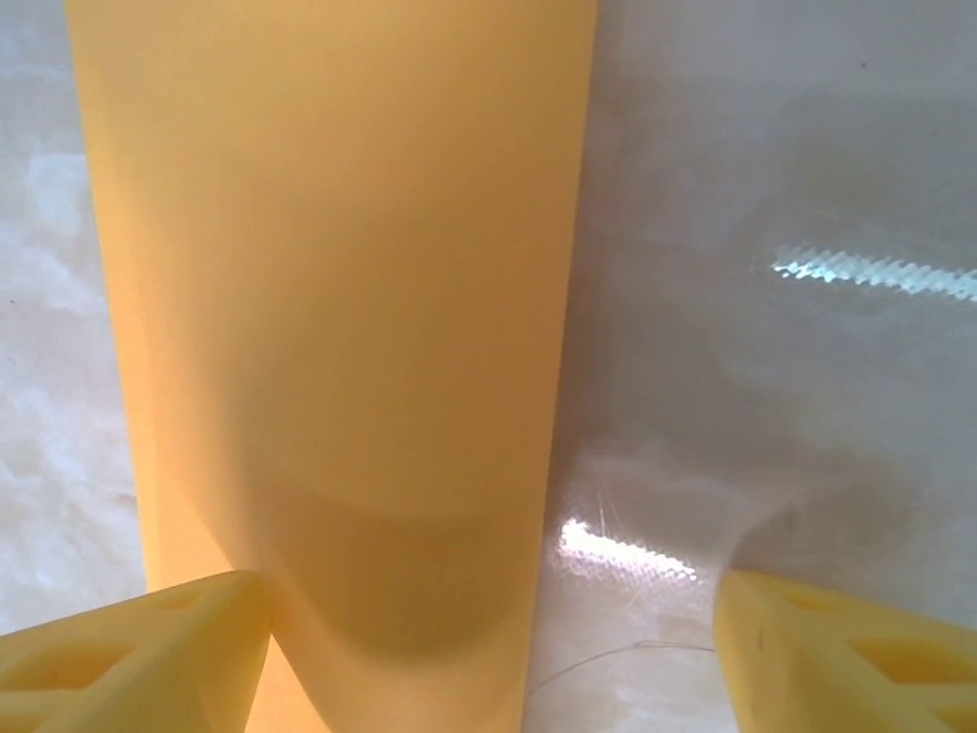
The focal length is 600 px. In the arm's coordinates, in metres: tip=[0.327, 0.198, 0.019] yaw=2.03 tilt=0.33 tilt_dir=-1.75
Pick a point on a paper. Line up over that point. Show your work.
Paper: at (336, 306)
Spot straight below the gripper: (502, 578)
Error right in the image ≈ -0.025 m
Error up in the image ≈ 0.045 m
Image right, in the arm's axes = (cos(yaw), sin(yaw)) = (cos(2.03), sin(2.03)) = (-0.443, 0.896)
Image up, in the arm's axes = (-sin(yaw), cos(yaw)) = (-0.896, -0.443)
Move = error right * image right + error up * image up = -0.025 * (-0.443, 0.896) + 0.045 * (-0.896, -0.443) = (-0.029, -0.042) m
Target = tip + move = (0.327, 0.198) + (-0.029, -0.042) = (0.298, 0.156) m
Length of the move = sqrt((-0.029)^2 + (-0.042)^2) = 0.051 m
Lined up before the move (within 0.02 m)? 0.051 >= 0.02, so no
